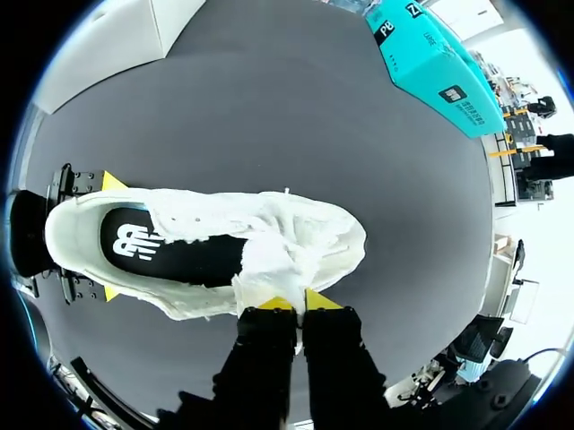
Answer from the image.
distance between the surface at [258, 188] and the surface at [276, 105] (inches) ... 4.3
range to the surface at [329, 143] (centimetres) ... 22.0
